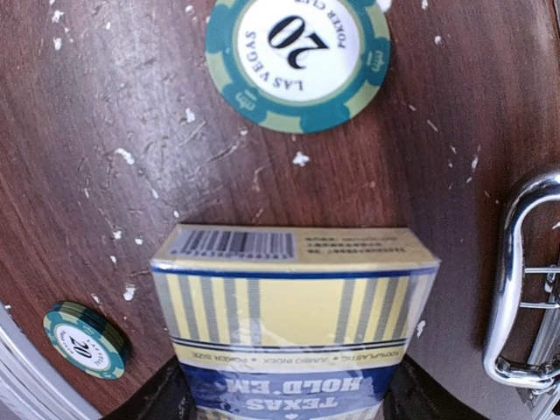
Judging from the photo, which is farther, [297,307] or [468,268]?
[468,268]

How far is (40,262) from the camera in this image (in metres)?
0.083

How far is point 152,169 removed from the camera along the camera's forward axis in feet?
0.235

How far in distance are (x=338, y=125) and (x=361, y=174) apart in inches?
0.64

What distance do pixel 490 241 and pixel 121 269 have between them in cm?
12.0

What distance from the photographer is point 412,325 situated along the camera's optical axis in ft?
0.214

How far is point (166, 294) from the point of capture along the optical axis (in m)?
0.061

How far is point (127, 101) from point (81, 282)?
6.6 cm

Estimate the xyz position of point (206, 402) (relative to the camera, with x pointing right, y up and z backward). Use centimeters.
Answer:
(-2.4, -5.9, -7.5)

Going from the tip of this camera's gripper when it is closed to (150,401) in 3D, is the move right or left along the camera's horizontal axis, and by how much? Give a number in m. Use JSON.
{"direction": "left", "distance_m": 0.034}

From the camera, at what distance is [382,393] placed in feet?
0.231

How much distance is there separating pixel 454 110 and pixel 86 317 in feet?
0.446

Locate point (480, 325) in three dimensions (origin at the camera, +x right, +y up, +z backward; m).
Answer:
(0.080, -0.048, -0.097)

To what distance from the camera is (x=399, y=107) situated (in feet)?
0.219

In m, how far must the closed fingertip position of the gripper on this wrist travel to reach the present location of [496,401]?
0.157

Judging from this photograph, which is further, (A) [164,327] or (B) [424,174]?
(A) [164,327]

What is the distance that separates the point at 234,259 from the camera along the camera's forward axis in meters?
0.060

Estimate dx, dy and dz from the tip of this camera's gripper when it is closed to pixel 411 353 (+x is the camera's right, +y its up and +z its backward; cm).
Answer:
(4.8, -0.3, -0.8)

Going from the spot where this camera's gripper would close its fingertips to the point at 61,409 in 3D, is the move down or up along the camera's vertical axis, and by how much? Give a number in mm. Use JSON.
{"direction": "down", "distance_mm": 86}

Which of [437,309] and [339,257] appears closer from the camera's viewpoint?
[339,257]

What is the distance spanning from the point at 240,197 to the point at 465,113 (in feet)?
0.211

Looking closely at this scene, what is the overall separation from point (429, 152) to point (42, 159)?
0.112m

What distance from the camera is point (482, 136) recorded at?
0.068 metres

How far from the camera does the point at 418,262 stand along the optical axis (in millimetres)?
60

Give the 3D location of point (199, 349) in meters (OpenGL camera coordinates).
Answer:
(-0.021, -0.035, -0.066)
